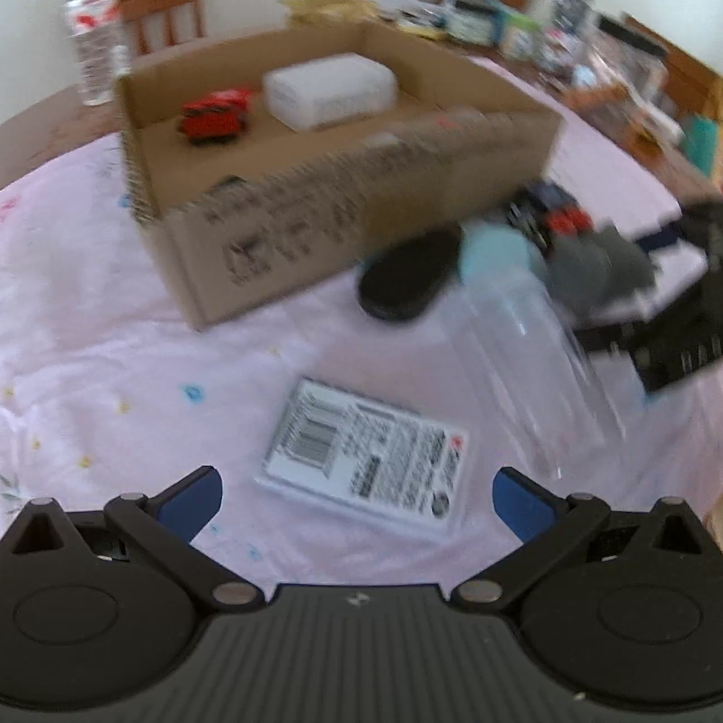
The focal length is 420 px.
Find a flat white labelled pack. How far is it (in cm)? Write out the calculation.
Pixel: (368, 457)
Opposite edges: (276, 428), (459, 485)
Size in the image = √((459 - 276)² + (485 - 428)²) = 192 px
Physical size ≈ 8.0 cm
Depth = focal length · physical size / size in the image = 420 · 8.0 / 192 = 17.5 cm
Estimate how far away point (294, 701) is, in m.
0.04
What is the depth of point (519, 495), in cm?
11.4
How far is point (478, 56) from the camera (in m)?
0.45
